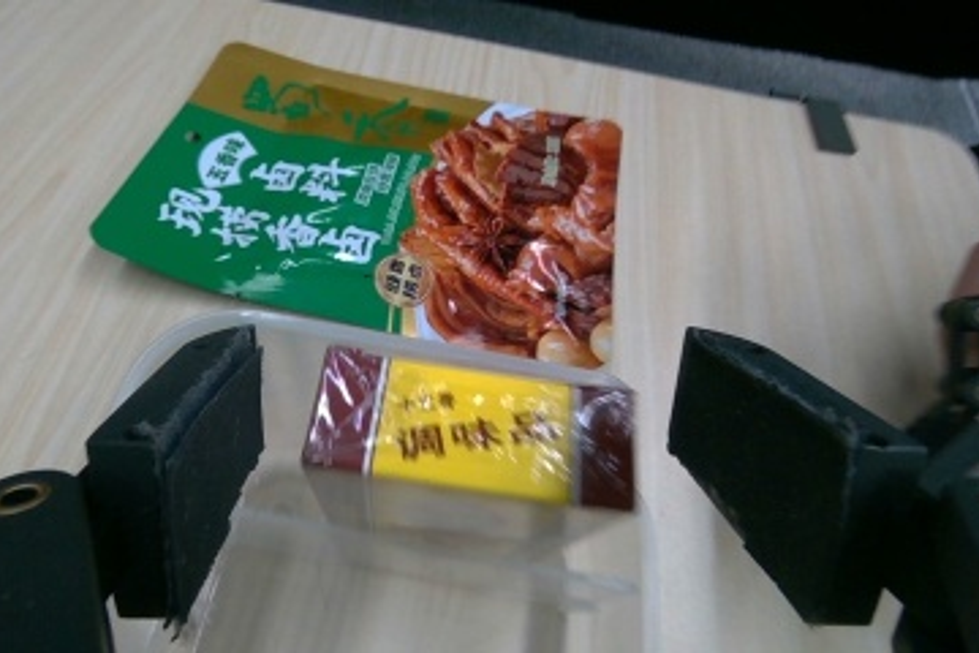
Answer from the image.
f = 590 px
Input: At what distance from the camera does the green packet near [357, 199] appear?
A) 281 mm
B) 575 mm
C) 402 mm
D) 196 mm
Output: A
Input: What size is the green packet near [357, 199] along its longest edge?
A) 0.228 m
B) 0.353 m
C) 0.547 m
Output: A
